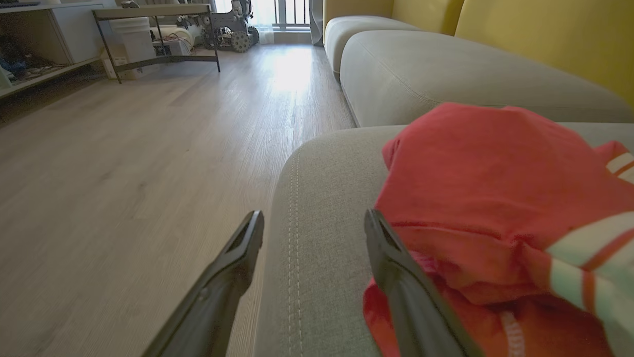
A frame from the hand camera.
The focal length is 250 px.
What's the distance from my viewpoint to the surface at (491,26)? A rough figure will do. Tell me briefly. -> Close to 103cm.
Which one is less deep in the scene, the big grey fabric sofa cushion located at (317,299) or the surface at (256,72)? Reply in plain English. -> Should be the big grey fabric sofa cushion located at (317,299).
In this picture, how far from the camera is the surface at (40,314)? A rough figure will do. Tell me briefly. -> Depth: 48cm.
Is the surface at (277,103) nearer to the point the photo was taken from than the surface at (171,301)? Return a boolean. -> false
